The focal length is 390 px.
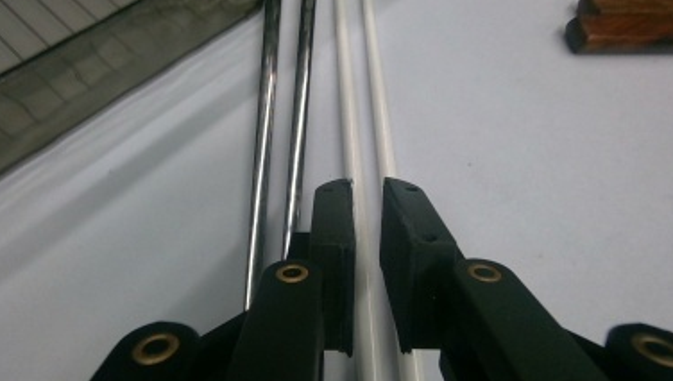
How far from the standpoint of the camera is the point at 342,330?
76 millimetres

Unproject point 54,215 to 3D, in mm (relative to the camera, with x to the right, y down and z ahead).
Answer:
(-89, 8, 120)

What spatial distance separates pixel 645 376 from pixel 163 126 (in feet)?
0.467

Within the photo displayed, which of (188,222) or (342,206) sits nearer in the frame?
(342,206)

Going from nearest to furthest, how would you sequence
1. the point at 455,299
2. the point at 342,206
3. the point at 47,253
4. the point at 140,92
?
the point at 455,299, the point at 342,206, the point at 47,253, the point at 140,92

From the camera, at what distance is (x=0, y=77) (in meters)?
0.104

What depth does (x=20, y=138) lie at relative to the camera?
12.0 centimetres

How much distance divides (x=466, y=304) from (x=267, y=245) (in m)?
0.075

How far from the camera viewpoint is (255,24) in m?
0.164

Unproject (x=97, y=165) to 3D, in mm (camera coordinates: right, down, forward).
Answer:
(-80, -8, 129)

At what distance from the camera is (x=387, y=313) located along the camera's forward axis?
0.370ft

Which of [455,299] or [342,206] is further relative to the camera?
[342,206]

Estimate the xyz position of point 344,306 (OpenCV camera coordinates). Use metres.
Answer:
(0.002, 0.023, 0.077)

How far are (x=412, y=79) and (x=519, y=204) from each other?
64mm

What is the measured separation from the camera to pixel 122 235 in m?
0.120

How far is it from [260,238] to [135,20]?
0.082m

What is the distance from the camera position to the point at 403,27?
17.2 cm

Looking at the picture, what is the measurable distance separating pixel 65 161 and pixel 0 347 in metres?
0.058

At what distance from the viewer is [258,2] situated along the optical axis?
164 millimetres

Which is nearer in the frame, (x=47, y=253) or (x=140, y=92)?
(x=47, y=253)

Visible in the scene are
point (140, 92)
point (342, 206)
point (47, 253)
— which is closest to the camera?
point (342, 206)

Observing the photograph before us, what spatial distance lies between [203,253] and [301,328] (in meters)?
0.073

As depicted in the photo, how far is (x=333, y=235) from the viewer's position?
8.0cm
